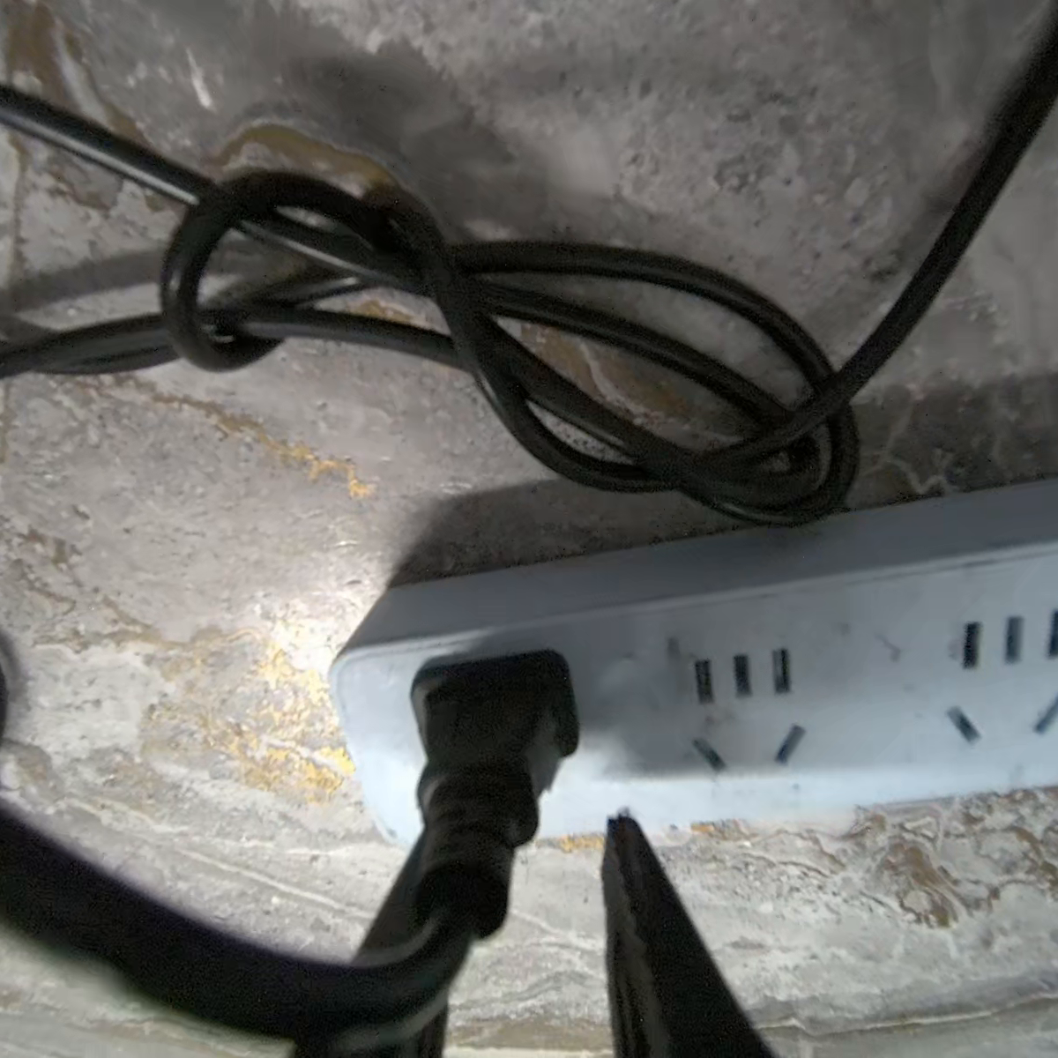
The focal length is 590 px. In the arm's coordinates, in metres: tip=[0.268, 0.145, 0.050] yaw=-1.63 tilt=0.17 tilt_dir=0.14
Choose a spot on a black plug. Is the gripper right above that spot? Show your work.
Black plug: at (495, 724)
Where the gripper would land: (543, 776)
Error right in the image: about -0.008 m
Error up in the image: about 0.019 m
Image right, in the arm's axes = (cos(yaw), sin(yaw)) = (cos(-1.63), sin(-1.63)) = (-0.059, -0.998)
Image up, in the arm's axes = (-sin(yaw), cos(yaw)) = (0.998, -0.059)
Move = error right * image right + error up * image up = -0.008 * (-0.059, -0.998) + 0.019 * (0.998, -0.059) = (0.019, 0.007) m
Goal = tip + move = (0.268, 0.145) + (0.019, 0.007) = (0.287, 0.152) m
Length of the move = sqrt(0.019^2 + 0.007^2) = 0.02025 m
Lined up (within 0.02 m)? 0.02025 >= 0.02, so no
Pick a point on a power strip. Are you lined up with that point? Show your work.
Power strip: at (998, 679)
Where the gripper would land: (543, 776)
Error right in the image: about 0.077 m
Error up in the image: about 0.022 m
Image right, in the arm's axes = (cos(yaw), sin(yaw)) = (cos(-1.63), sin(-1.63)) = (-0.059, -0.998)
Image up, in the arm's axes = (-sin(yaw), cos(yaw)) = (0.998, -0.059)
Move = error right * image right + error up * image up = 0.077 * (-0.059, -0.998) + 0.022 * (0.998, -0.059) = (0.017, -0.078) m
Goal = tip + move = (0.268, 0.145) + (0.017, -0.078) = (0.285, 0.067) m
Length of the move = sqrt(0.017^2 + (-0.078)^2) = 0.080 m
Lined up (within 0.02 m)? 0.080 >= 0.02, so no
